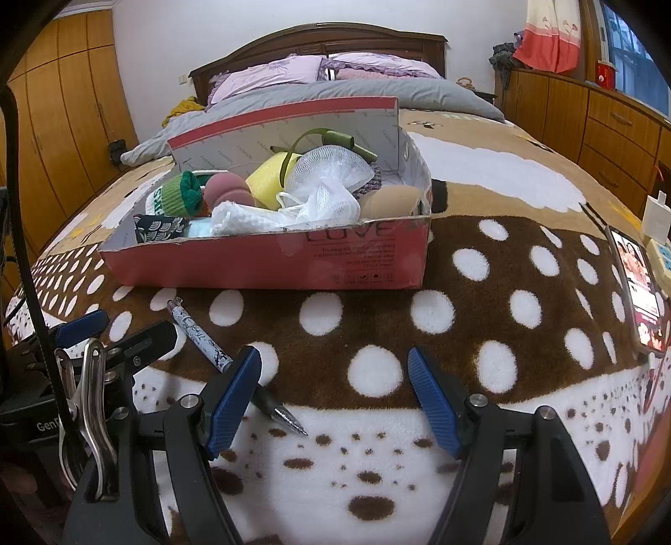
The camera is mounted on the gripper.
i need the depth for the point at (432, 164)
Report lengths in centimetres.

29 cm

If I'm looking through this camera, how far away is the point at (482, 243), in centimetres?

17 cm

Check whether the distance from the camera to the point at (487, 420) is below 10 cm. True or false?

true

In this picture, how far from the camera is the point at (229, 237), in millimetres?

132 mm

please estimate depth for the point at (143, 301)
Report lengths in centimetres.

17 cm

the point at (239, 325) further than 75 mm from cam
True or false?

true

